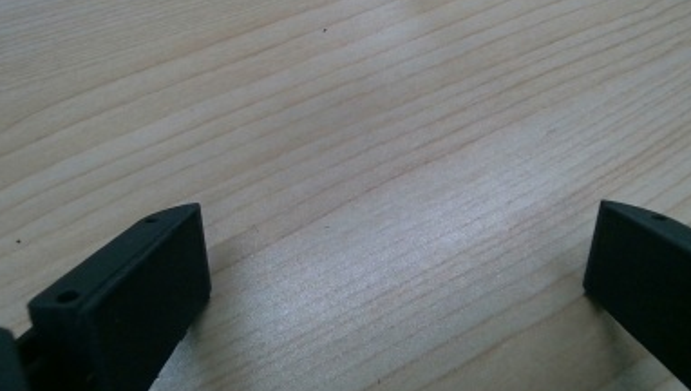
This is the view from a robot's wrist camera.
Looking at this photo, what's the depth of the spot at pixel (337, 125)? Tell me briefly. The range from the camera to the spot at pixel (337, 125) is 12.4 cm.
Looking at this photo, what's the depth of the spot at pixel (98, 377)? Tell me briefly. The range from the camera to the spot at pixel (98, 377) is 5.7 cm.
Looking at this photo, what's the depth of the spot at pixel (594, 200)? Tell me briefly. The range from the camera to the spot at pixel (594, 200) is 11.2 cm.
Looking at this photo, what's the depth of the spot at pixel (612, 382)? Tell me briefly. The range from the camera to the spot at pixel (612, 382) is 9.3 cm.
Looking at this photo, what's the depth of the spot at pixel (686, 344)? Tell me briefly. The range from the camera to the spot at pixel (686, 344) is 6.6 cm.
Looking at this photo, what's the depth of the spot at pixel (56, 89)? Tell me briefly. The range from the camera to the spot at pixel (56, 89) is 13.2 cm.
Could you estimate how far the spot at pixel (628, 290) is from the camera? Tell me briefly. Along the camera's viewing axis, the spot at pixel (628, 290) is 7.7 cm out.
